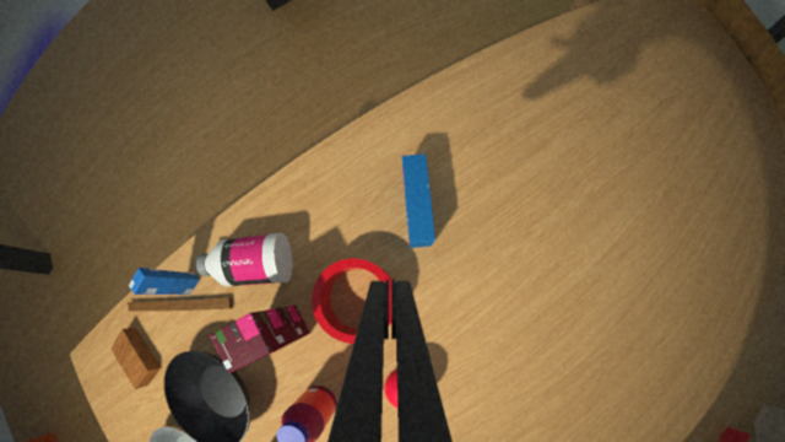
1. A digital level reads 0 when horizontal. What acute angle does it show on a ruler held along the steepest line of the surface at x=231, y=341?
0°
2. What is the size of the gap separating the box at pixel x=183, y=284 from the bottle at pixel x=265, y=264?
28 mm
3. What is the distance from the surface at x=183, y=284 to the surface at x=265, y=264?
150 mm
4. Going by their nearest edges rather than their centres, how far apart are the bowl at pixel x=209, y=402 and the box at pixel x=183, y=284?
79 mm
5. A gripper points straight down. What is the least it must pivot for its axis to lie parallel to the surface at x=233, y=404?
90°
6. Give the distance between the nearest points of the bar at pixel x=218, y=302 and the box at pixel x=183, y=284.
8 mm
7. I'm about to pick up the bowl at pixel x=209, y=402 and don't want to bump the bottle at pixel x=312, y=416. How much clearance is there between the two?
54 mm
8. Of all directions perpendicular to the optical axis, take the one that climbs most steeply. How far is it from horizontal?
11°
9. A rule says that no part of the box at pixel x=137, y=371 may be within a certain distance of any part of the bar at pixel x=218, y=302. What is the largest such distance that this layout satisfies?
28 mm
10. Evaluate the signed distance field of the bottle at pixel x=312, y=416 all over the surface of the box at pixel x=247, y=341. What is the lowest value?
63 mm
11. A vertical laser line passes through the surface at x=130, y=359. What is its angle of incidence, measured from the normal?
1°
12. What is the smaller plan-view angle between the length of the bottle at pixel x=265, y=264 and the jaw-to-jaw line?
7°
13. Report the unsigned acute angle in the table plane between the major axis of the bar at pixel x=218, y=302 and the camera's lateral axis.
8°
